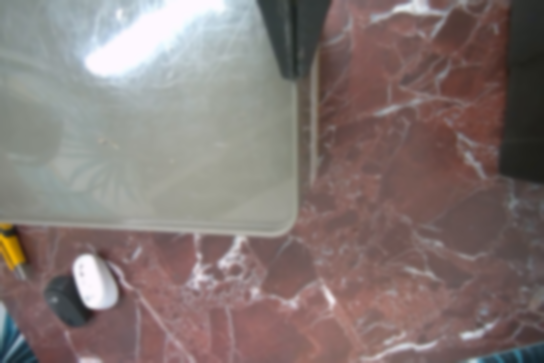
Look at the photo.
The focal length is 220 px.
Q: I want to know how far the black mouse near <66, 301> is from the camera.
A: Around 397 mm.
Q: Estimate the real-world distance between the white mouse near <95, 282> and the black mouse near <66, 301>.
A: Around 80 mm.
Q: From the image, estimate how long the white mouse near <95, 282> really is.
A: Around 96 mm.
